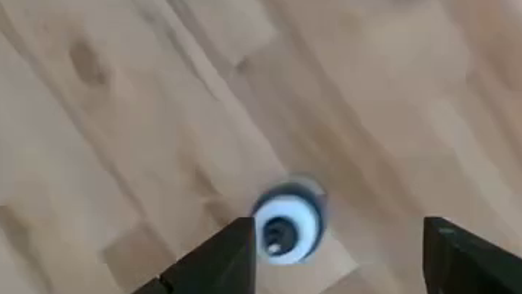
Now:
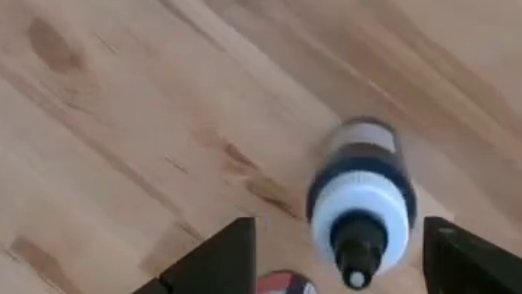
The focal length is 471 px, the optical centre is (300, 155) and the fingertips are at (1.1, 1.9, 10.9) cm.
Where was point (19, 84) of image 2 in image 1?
[51, 85]
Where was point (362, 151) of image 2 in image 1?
[299, 192]
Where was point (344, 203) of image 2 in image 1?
[280, 218]
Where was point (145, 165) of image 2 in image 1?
[130, 173]
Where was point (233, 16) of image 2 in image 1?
[230, 78]
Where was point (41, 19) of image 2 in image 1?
[85, 42]
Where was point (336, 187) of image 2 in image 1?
[276, 209]
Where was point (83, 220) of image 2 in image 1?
[63, 204]
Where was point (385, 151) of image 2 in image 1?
[315, 198]
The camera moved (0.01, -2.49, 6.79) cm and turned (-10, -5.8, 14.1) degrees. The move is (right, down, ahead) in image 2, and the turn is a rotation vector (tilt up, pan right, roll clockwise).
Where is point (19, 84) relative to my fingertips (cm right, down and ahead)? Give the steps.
Same point in image 1: (51, 85)
Lens distortion: small
Corrected for the turn = (51, 85) rotated by (10, 5.8, -14.1) degrees = (83, 61)
Shift in x = 83 - 19 = 64 px
Pixels from centre = 83 - 300 = -217 px
Depth = (focal length * move right - pixels from centre * move ahead) / shift = (471 * 0.01 - (-217) * 6.79) / 64 = (4.71 - (-1473.43)) / 64 = 1478.14 / 64 = 23.1 cm
Right of the camera ~ -14.0 cm
Down from the camera ~ -3.5 cm
Offset = (right, down, depth) - fingertips = (-14.0, -3.5, 23.1) - (1.1, 1.9, 10.9) = (-15.1, -5.4, 12.2) cm
Between the fingers? no
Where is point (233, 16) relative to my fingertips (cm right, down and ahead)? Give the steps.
Same point in image 1: (230, 78)
Lens distortion: small
Corrected for the turn = (230, 78) rotated by (10, 5.8, -14.1) degrees = (249, 7)
Shift in x = 249 - 233 = 16 px
Pixels from centre = 249 - 300 = -51 px
Depth = (focal length * move right - pixels from centre * move ahead) / shift = (471 * 0.01 - (-51) * 6.79) / 16 = (4.71 - (-346.29)) / 16 = 351 / 16 = 21.9 cm
Right of the camera = (x - centre x) * depth / focal length = (233 - 300) * 21.9 / 471 = -3.1 cm
Down from the camera = (y - centre y) * depth / focal length = (16 - 155) * 21.9 / 471 = -6.5 cm
Offset = (right, down, depth) - fingertips = (-3.1, -6.5, 21.9) - (1.1, 1.9, 10.9) = (-4.2, -8.4, 11.0) cm
Between the fingers? no
